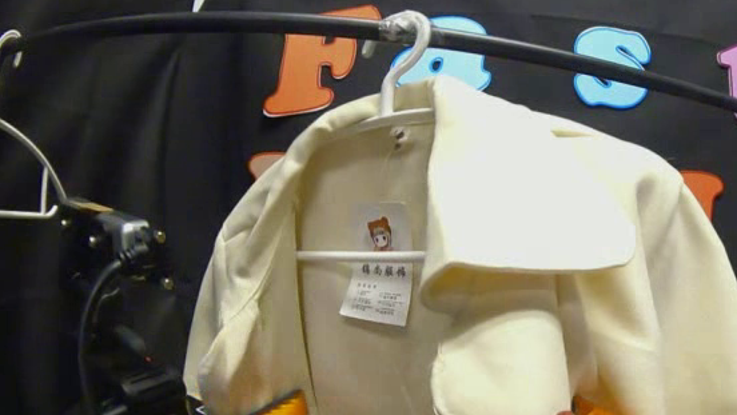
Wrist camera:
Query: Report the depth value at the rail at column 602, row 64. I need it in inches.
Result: 12.5 in
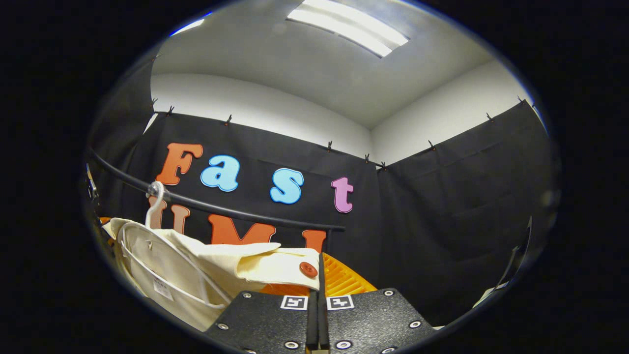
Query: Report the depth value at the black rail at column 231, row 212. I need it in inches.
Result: 10.4 in
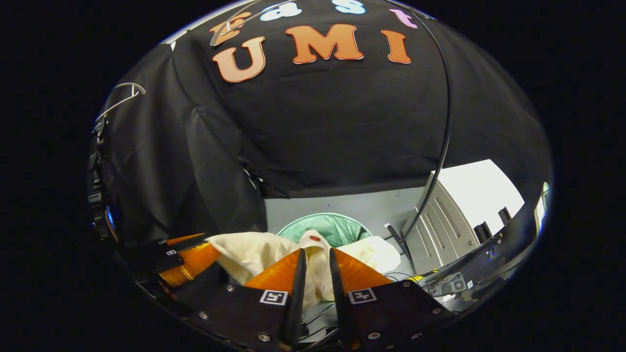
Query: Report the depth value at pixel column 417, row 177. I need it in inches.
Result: 40.5 in
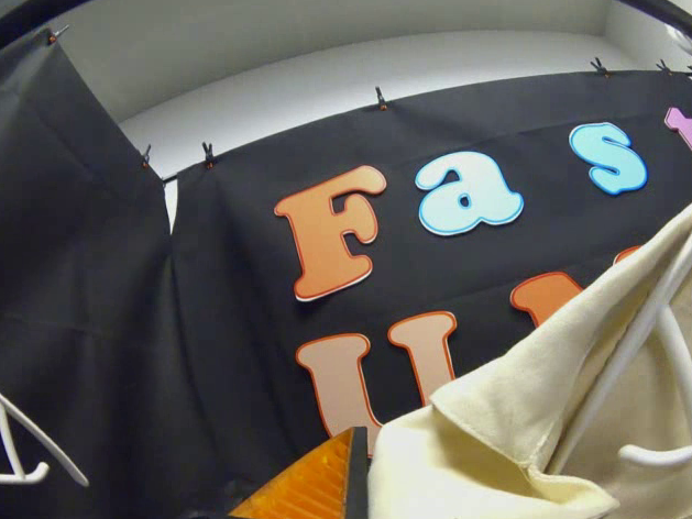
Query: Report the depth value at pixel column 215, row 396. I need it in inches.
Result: 27.0 in
